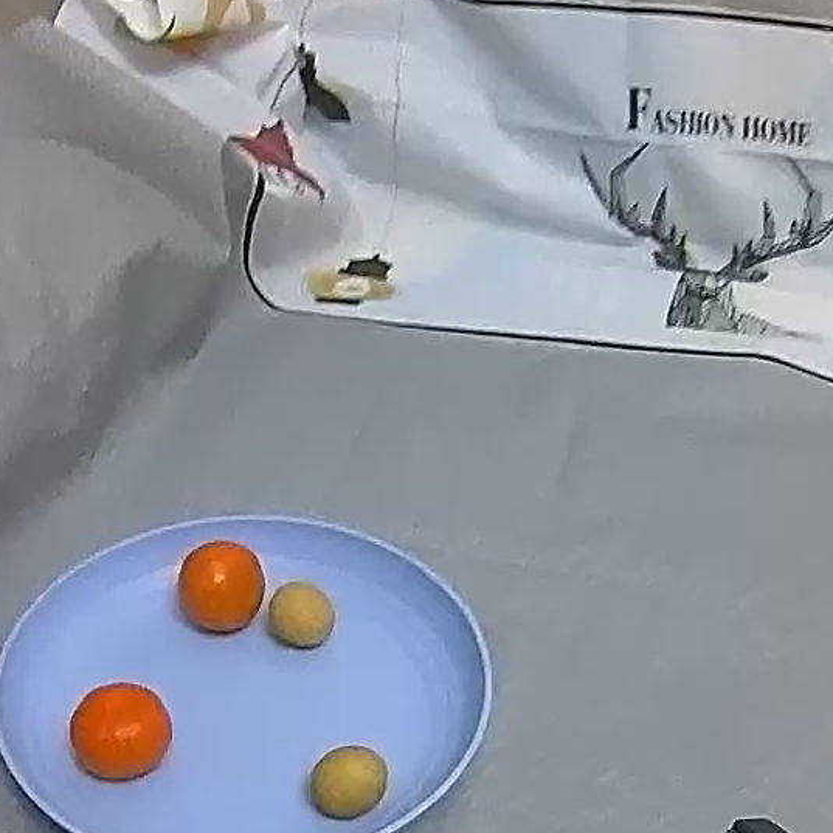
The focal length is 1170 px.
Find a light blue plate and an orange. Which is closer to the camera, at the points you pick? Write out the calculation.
Light blue plate: pixel (405, 687), depth ≈ 46.8 cm
Orange: pixel (120, 723), depth ≈ 42.5 cm
Compare the depths: 42.5 < 46.8
Closer to the camera: orange
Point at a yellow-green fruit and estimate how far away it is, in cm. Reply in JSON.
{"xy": [345, 785], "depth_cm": 41.4}
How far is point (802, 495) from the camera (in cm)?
56.8
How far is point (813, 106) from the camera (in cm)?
67.1
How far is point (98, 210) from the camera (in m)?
0.571
